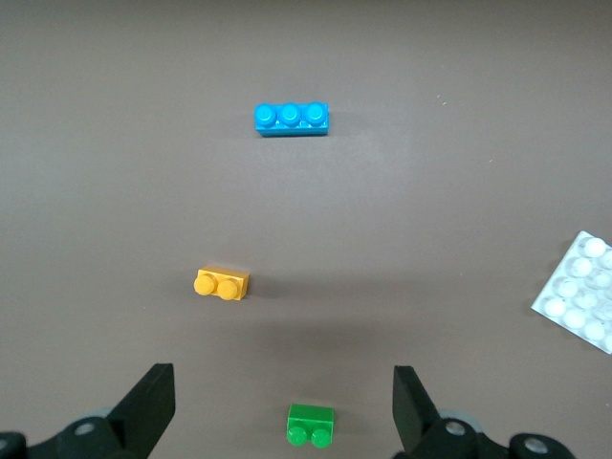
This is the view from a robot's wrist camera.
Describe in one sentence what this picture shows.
Blue, yellow-orange, green and pale white toy building bricks lie spread out on a plain grey-brown surface, with two black gripper fingers reaching in from the bottom corners.

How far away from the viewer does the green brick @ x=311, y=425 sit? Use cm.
49.9 centimeters

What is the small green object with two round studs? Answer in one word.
Brick

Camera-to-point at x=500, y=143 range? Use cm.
50.5 centimeters

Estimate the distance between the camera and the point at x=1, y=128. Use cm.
52.4 centimeters

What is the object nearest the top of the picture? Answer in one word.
Brick

